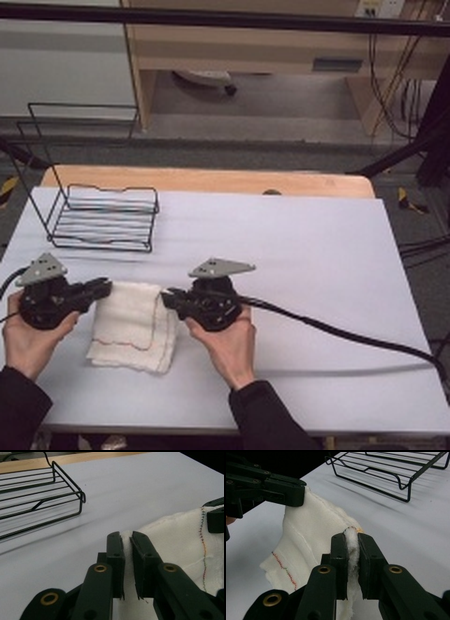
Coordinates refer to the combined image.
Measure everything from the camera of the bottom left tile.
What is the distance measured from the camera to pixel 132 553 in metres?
0.10

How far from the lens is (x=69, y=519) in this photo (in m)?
0.24

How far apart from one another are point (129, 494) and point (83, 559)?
0.621 feet

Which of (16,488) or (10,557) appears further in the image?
(16,488)

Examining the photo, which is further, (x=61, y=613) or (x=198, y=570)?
(x=198, y=570)

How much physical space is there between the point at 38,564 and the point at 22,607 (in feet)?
0.16

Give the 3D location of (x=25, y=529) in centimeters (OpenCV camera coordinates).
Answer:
(-12.3, -0.9, 21.4)

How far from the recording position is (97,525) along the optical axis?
0.808 ft

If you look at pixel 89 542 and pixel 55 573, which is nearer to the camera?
pixel 55 573

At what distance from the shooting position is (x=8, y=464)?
1.182ft

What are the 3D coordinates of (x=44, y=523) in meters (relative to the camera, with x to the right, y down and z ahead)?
(-0.102, -0.020, 0.227)

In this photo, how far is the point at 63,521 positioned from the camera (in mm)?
241

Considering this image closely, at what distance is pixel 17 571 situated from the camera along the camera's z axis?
0.17 m

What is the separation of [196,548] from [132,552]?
0.07 metres

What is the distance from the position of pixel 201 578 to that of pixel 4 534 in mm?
242

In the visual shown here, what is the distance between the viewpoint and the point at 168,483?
389mm

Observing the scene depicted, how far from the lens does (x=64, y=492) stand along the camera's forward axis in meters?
0.29
